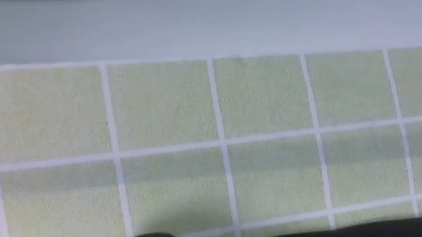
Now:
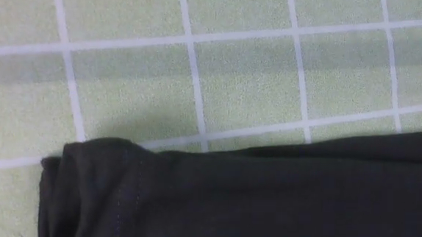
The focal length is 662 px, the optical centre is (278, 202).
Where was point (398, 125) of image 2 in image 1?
[415, 210]
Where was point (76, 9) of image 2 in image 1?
[125, 123]
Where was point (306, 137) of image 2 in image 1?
[331, 224]
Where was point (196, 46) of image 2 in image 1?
[229, 148]
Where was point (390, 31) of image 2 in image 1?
[404, 126]
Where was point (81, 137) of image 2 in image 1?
[130, 232]
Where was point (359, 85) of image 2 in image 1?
[377, 175]
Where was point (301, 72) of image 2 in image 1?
[323, 166]
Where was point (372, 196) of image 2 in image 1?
out of view
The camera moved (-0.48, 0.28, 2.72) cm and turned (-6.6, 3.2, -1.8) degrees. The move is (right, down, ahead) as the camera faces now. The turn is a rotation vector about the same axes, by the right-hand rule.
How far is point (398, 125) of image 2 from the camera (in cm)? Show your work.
In image 1: (415, 210)
Lens distortion: small
With the camera's turn undone = (415, 210) rotated by (6.6, -3.2, 1.8) degrees = (378, 138)
Disparity in x = 378 - 398 = -20 px
Pixels from centre = 378 - 278 = 100 px
Depth = (focal length · move right - pixels from centre · move ahead) / disparity = (662 · (-0.48) - 100 · 2.72) / (-20) = (-317.76 - 272) / (-20) = -589.76 / (-20) = 29.5 cm
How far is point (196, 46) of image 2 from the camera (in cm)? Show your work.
In image 1: (229, 148)
Lens distortion: small
With the camera's turn undone = (229, 148) rotated by (6.6, -3.2, 1.8) degrees = (193, 67)
Disparity in y = 67 - 46 = 21 px
Pixels from centre = 67 - 202 = -135 px
Depth = (focal length · move down - pixels from centre · move ahead) / disparity = (662 · 0.28 - (-135) · 2.72) / 21 = (185.36 - (-367.2)) / 21 = 552.56 / 21 = 26.3 cm
